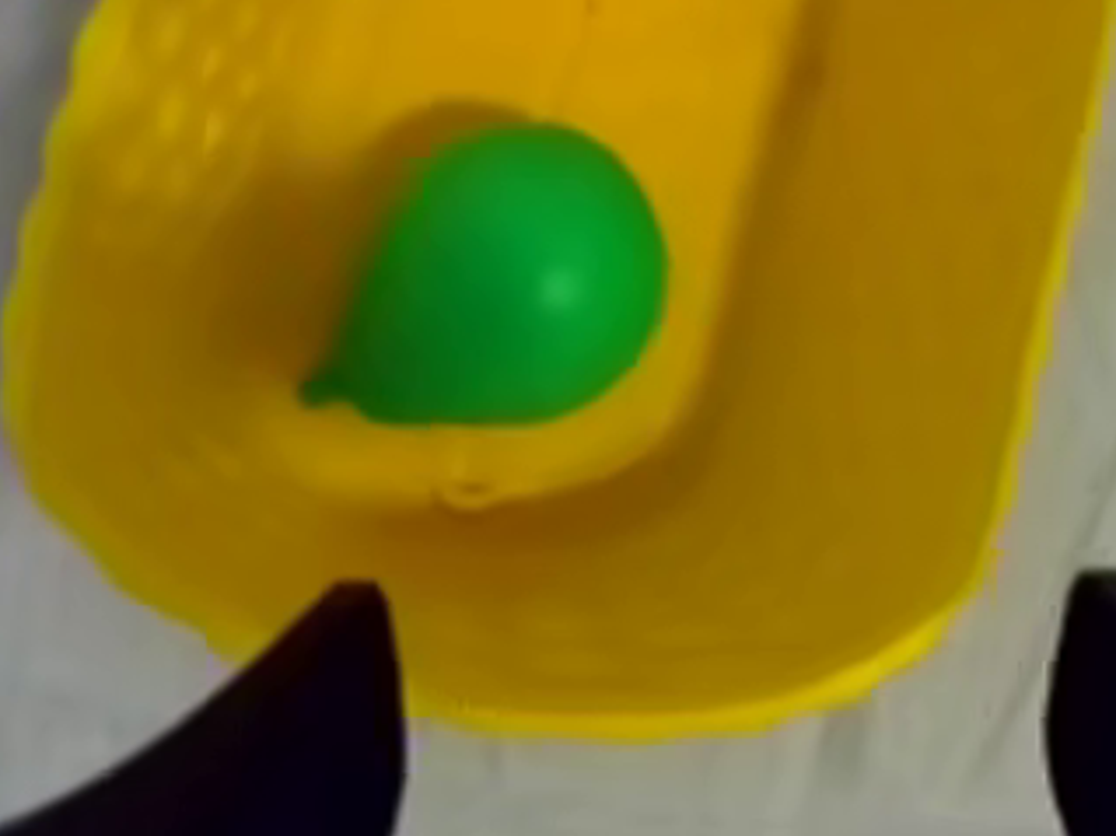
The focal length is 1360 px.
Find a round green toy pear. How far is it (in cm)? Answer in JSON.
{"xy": [502, 320], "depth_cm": 31.3}
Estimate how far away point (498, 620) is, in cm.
28.7
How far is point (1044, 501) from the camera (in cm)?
38.8
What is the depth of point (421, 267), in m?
0.316
